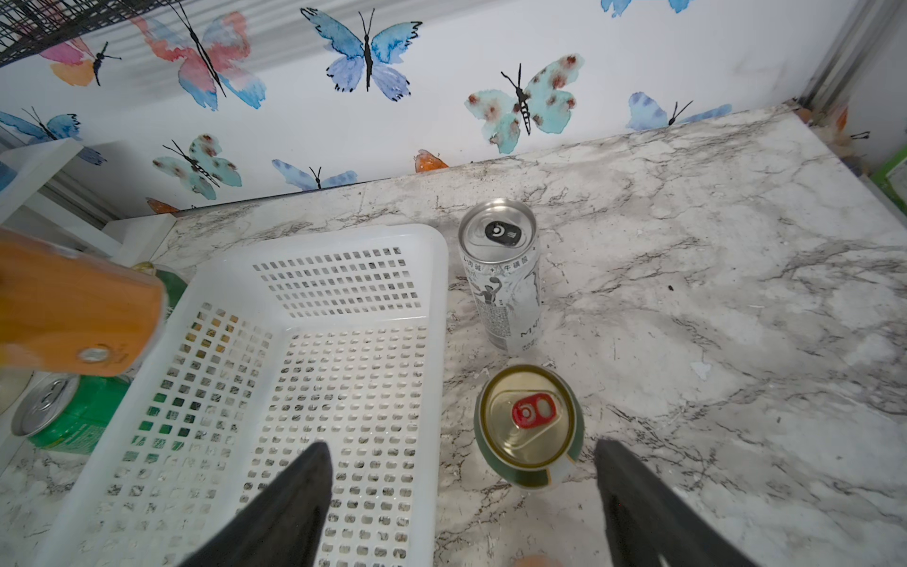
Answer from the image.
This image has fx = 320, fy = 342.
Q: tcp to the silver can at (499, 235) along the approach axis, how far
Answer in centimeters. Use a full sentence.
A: Depth-wise, along the approach, the silver can at (499, 235) lies in front of the fingers by 14.0 cm.
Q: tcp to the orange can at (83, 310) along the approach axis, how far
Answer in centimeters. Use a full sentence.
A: Depth-wise, along the approach, the orange can at (83, 310) lies in front of the fingers by 8.1 cm.
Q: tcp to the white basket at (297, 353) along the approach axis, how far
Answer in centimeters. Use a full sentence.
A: Depth-wise, along the approach, the white basket at (297, 353) lies in front of the fingers by 22.8 cm.
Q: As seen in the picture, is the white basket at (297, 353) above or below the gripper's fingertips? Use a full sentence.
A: The white basket at (297, 353) appears above the gripper's fingertips in the picture.
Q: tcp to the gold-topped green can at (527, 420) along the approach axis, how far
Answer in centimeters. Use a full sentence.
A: Depth-wise, along the approach, the gold-topped green can at (527, 420) lies in front of the fingers by 6.5 cm.
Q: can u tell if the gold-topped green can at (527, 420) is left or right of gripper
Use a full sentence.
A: The gold-topped green can at (527, 420) lies to the gripper's right.
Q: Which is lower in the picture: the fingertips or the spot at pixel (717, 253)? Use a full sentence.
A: The fingertips are lower in the picture.
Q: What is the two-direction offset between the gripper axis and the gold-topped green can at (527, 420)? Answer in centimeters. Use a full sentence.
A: Move the gripper 3.9 cm to the right and 5.6 cm down.
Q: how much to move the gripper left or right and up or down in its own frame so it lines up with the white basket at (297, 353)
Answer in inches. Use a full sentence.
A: It's 7.3 in to the left and 5.6 in down in the gripper's frame.
